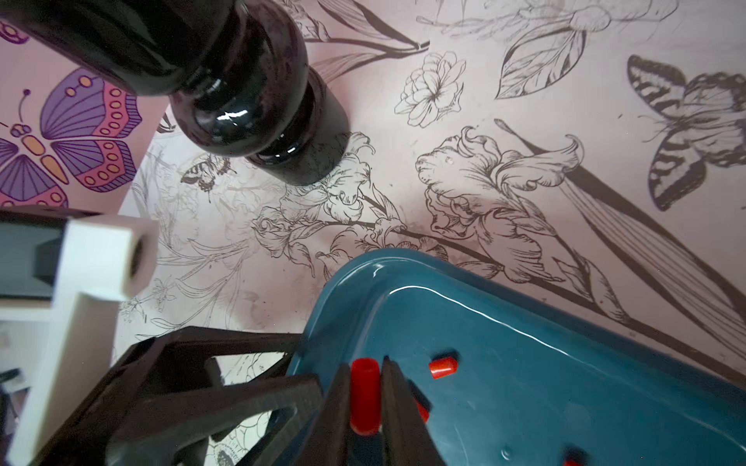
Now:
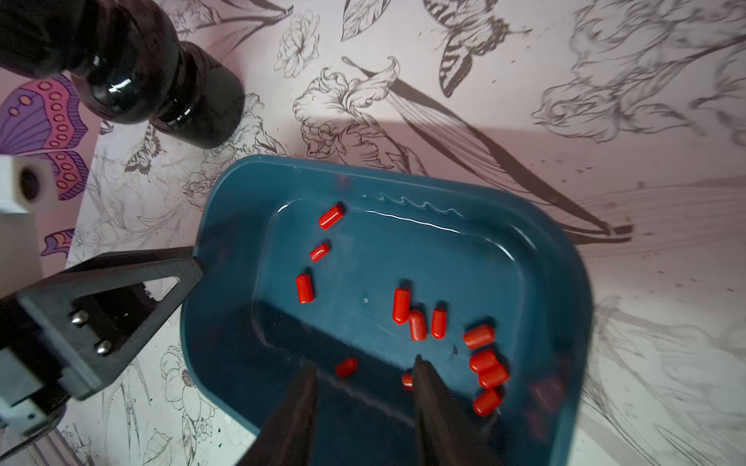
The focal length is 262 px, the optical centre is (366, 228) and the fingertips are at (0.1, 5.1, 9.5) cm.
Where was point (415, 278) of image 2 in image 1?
[594, 451]
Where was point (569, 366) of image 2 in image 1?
out of view
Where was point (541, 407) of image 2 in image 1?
out of view
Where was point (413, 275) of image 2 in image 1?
[591, 446]
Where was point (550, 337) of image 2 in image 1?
out of view
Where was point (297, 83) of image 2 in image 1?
[425, 136]
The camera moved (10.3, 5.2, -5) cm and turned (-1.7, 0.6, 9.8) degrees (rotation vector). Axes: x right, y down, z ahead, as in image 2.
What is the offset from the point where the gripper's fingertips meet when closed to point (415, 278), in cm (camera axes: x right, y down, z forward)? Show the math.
Same point in image 1: (594, 451)
Lens distortion: small
Without the rotation = (594, 451) rotated by (1.7, -0.6, -9.8) degrees = (617, 396)
Disparity in x = 617 - 415 = 202 px
Pixels from centre = 617 - 366 = 251 px
Depth = (focal length * move right - pixels from centre * move ahead) / disparity = (262 * 10.3 - 251 * (-5)) / 202 = (2698.6 - (-1255)) / 202 = 3953.6 / 202 = 19.6 cm
Right of the camera: about 3.7 cm
Down from the camera: about 3.5 cm
From the fingertips = (right, down, depth) - fingertips = (3.7, 3.5, 19.6) - (0.1, 5.1, 9.5) = (3.6, -1.6, 10.1) cm
Between the fingers? no
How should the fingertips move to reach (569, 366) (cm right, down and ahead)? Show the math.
Same point in image 1: out of view, so can't triangulate
Depth by eye: about 11.1 cm
Right of the camera: about 8.6 cm
Down from the camera: about 5.5 cm
From the fingertips = (right, down, depth) - fingertips = (8.6, 5.5, 11.1) - (0.1, 5.1, 9.5) = (8.5, 0.4, 1.6) cm
Between the fingers? no
